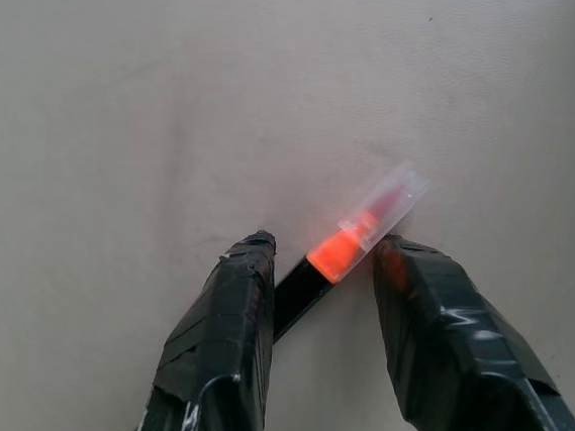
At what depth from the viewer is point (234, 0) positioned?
0.107m

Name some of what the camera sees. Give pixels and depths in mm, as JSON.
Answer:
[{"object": "pen", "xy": [343, 247], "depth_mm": 98}]

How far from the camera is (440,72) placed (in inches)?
4.06

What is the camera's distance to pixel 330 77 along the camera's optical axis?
105mm

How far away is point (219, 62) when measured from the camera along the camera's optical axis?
0.109 metres

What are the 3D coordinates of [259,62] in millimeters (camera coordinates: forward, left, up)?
(108, 8, 42)

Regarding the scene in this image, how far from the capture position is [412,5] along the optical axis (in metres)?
0.104

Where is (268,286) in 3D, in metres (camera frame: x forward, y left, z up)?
(0.080, 0.004, -0.014)

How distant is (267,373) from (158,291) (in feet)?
0.150

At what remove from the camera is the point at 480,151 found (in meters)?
0.102

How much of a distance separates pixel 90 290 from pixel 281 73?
0.080m

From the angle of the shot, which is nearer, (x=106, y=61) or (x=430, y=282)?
(x=430, y=282)

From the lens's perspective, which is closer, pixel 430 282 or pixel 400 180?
pixel 430 282

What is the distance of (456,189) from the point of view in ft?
0.335

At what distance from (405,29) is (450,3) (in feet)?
0.043

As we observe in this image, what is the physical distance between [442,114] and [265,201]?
51 millimetres

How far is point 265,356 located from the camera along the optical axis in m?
0.074
